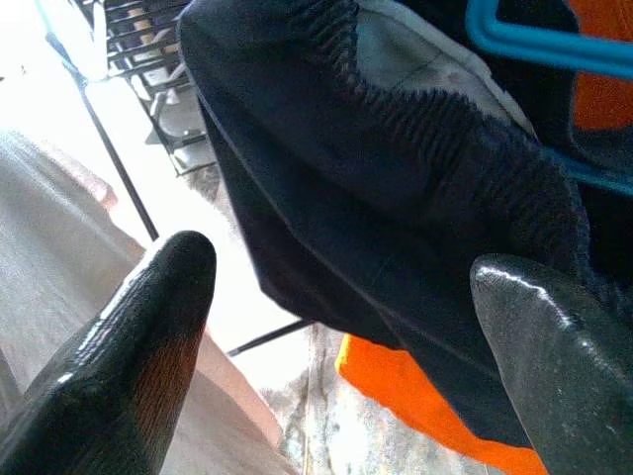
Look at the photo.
Is distance camera to the surface at column 623, row 407 smaller than 2.7 centimeters? Answer yes or no.
no
Is distance camera to the surface at column 377, row 105 smaller than 8 centimeters? Answer yes or no.
no
Is distance camera to the surface at column 505, row 321 smaller than 21 centimeters? Answer yes or no.
yes
Is distance camera to the surface at column 186, row 260 smaller than 6 centimeters? Answer yes or no.
no
